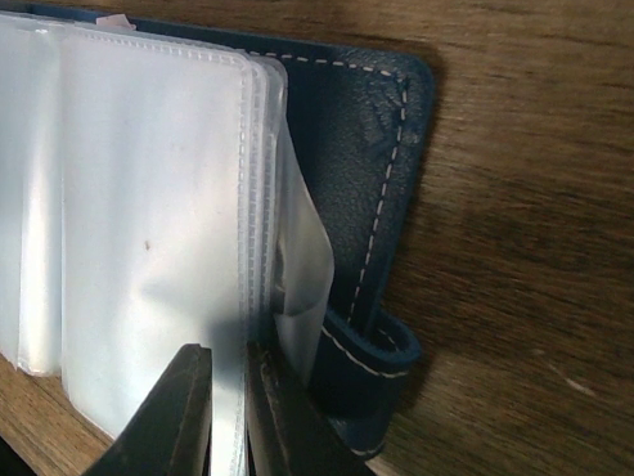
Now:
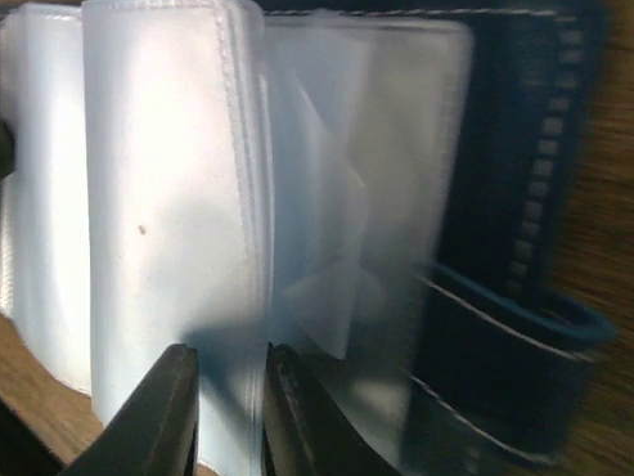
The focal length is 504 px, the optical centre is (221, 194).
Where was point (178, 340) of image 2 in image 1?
moved
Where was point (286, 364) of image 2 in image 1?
on the gripper
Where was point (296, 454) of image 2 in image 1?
on the gripper
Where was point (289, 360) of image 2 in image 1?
on the gripper
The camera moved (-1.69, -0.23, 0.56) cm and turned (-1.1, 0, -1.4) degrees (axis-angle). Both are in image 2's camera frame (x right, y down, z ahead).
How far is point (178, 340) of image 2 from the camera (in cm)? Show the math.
In image 1: it moved, so can't triangulate
Depth ≈ 9.6 cm
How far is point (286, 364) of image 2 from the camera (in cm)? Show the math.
In image 1: it moves with the camera, so can't triangulate
Depth ≈ 8.1 cm
